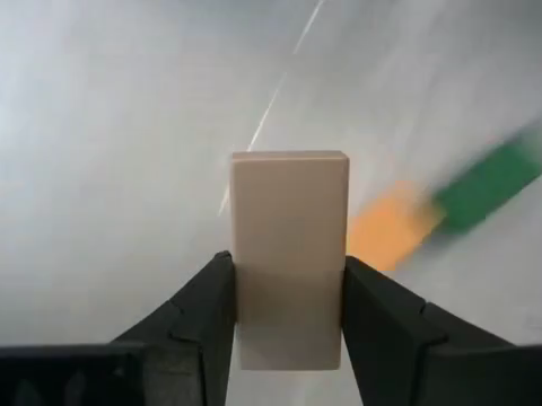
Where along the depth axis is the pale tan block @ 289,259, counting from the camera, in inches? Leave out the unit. 3.8
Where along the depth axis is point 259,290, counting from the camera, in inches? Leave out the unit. 3.8
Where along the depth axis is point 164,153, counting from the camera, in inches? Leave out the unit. 8.4
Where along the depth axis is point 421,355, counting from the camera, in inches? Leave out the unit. 2.4
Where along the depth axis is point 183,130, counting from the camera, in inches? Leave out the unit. 8.6
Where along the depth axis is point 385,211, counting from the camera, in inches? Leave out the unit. 7.8
